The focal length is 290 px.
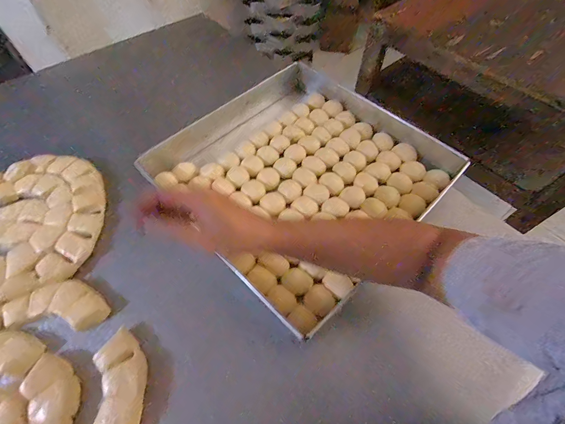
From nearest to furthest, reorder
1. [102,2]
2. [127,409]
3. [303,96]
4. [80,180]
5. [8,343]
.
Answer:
[127,409] < [8,343] < [80,180] < [303,96] < [102,2]

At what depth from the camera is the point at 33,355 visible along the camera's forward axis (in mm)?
378

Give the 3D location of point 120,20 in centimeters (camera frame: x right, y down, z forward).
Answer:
(-101.5, -119.9, 179.2)

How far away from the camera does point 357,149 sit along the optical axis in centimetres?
56.6

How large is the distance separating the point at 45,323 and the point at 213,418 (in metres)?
0.273

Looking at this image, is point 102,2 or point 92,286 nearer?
point 92,286

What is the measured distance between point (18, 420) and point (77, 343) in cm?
9.0

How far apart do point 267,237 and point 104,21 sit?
2.079 m

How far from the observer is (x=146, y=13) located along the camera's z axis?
5.871 ft

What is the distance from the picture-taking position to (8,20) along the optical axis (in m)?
1.395

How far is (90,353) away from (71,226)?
202 mm

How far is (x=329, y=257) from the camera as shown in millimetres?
444

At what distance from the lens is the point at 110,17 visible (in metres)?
1.759

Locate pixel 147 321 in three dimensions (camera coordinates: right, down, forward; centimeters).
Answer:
(-18.9, 15.4, 40.1)

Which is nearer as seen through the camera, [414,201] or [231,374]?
[231,374]

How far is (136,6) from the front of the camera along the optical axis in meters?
1.755

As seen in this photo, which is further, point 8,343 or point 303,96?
point 303,96

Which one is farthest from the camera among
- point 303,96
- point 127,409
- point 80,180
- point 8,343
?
point 303,96

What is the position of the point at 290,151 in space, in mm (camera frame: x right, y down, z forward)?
(16, -118, 562)

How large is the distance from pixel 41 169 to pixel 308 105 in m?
0.540

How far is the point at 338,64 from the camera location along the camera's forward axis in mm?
566

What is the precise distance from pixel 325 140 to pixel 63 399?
0.562m

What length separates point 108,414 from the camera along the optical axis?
331mm
